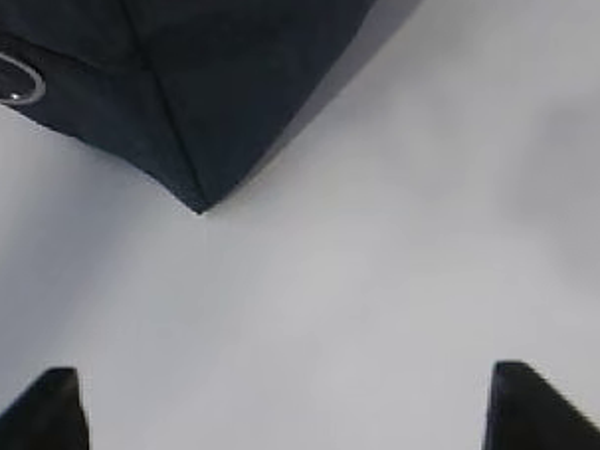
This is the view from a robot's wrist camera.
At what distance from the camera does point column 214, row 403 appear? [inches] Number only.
12.3
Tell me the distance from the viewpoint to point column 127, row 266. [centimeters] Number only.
33.3
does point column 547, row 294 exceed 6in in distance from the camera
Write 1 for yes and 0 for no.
1
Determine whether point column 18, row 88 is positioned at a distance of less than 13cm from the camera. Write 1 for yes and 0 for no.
0
